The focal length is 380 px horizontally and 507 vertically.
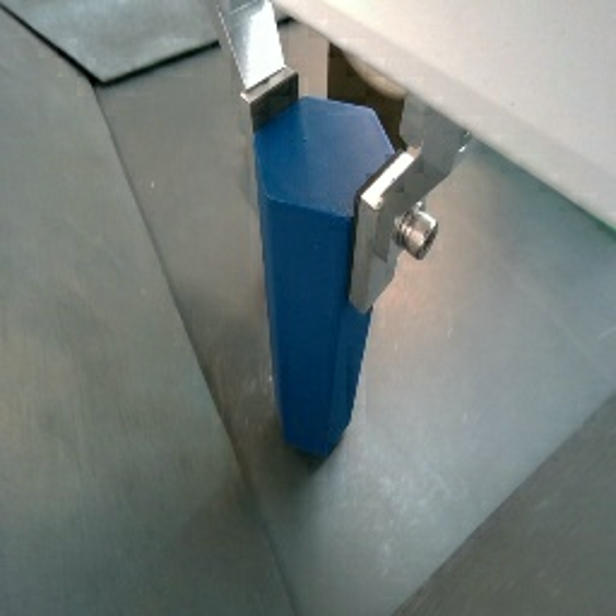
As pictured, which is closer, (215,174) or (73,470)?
(73,470)

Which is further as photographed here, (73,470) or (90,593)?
(73,470)

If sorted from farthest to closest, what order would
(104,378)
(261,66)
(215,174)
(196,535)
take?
(215,174) → (104,378) → (196,535) → (261,66)

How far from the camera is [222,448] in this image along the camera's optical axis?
22.9 cm

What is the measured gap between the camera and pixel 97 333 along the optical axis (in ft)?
0.717

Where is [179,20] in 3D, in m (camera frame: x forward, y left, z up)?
(0.474, 0.155, 0.275)

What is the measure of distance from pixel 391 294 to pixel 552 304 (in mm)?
128

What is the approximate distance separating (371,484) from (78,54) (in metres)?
0.480

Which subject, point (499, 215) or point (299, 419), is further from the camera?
point (499, 215)

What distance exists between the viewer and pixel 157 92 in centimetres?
44.4

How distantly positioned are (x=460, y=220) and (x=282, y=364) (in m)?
0.239

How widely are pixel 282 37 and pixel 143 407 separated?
1.432 ft

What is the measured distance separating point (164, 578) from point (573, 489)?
21.4 centimetres

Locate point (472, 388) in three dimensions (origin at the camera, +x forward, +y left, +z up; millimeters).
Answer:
(263, -121, -43)

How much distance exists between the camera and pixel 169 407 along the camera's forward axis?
221mm

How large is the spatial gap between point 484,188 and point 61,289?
35.7 cm

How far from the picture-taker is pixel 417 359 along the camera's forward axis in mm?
275

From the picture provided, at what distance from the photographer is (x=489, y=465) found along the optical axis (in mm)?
238

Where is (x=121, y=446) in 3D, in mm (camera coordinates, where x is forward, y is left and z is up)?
(186, 89, -52)

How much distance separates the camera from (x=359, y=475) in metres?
0.237

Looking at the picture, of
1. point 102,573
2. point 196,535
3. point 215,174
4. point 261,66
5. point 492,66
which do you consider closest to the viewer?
point 492,66

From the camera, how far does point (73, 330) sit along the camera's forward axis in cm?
20.9

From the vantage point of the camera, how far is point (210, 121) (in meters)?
0.416
